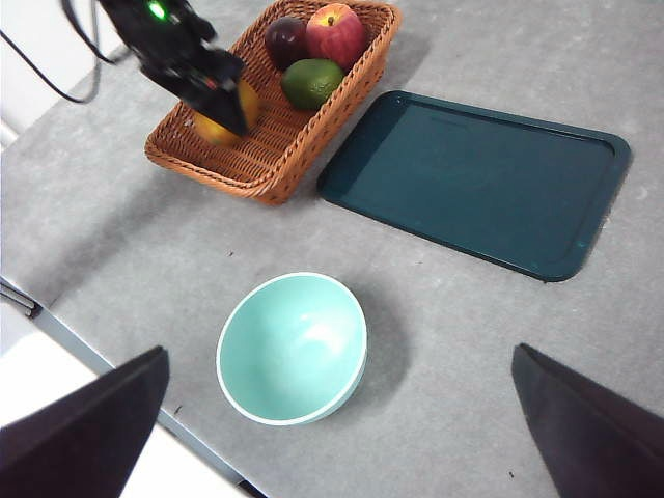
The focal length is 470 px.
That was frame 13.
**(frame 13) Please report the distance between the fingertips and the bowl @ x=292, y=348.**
0.297 m

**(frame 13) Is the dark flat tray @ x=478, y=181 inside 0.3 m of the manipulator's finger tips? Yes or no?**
no

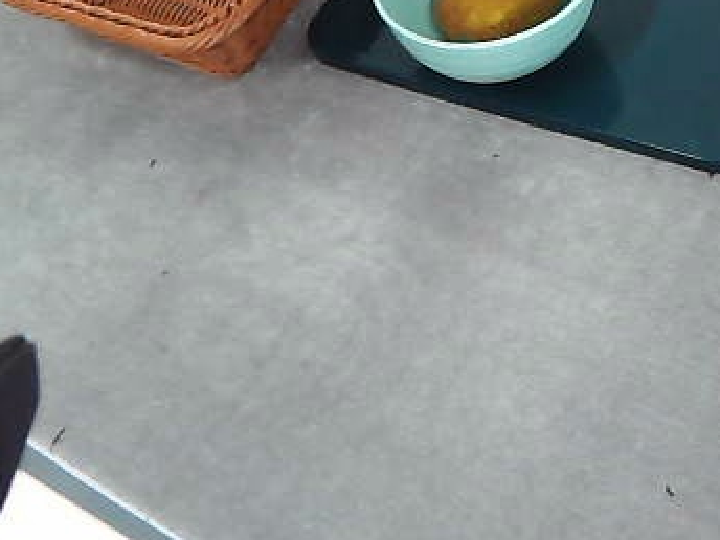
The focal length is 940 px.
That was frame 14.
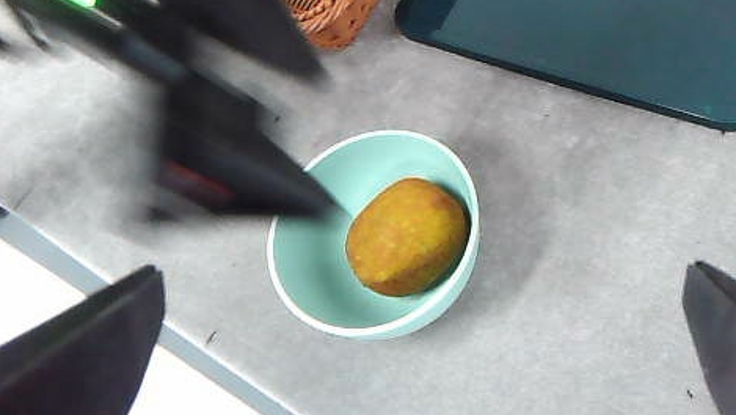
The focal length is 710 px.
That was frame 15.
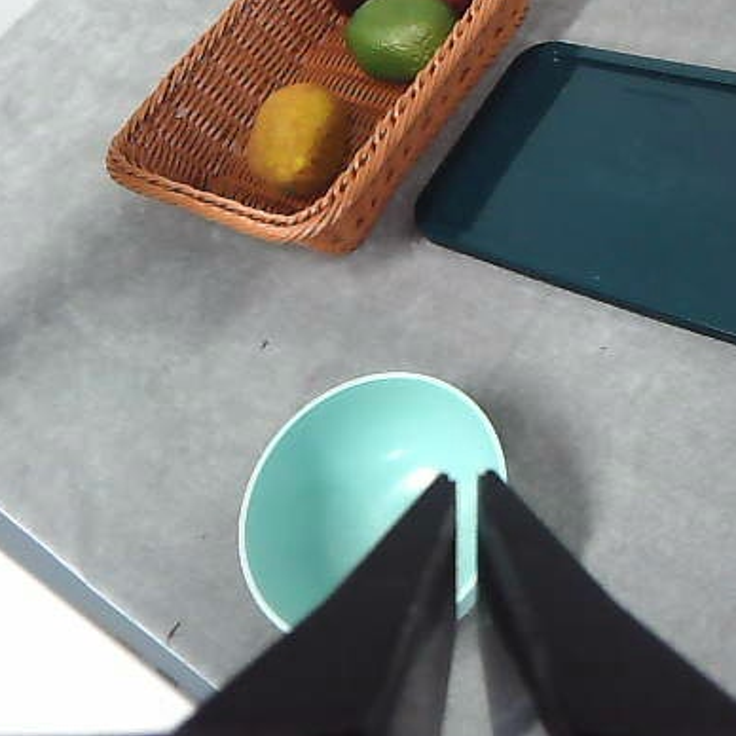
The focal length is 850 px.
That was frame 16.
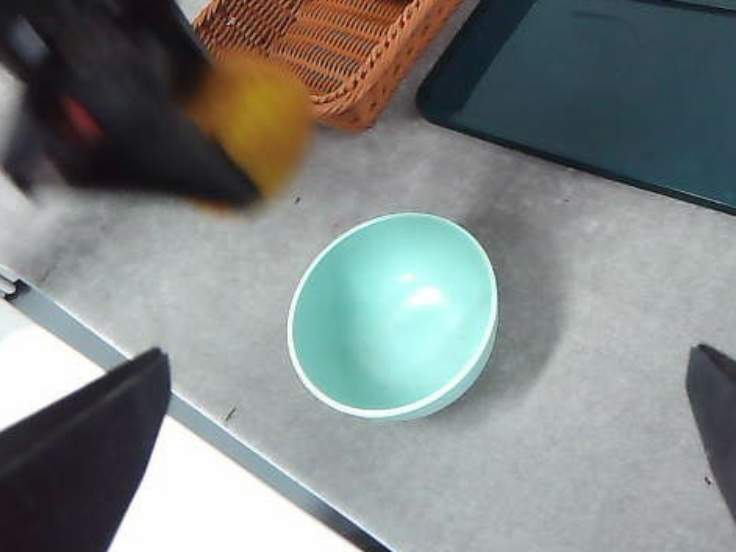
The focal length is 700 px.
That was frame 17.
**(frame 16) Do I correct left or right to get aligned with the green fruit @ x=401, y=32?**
left

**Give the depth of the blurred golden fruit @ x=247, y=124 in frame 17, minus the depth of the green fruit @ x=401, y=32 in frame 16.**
-0.260 m

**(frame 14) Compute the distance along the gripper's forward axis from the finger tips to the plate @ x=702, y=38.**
0.369 m

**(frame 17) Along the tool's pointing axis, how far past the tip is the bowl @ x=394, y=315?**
0.279 m

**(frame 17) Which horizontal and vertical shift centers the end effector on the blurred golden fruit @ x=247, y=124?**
0.069 m to the left; 0.002 m up

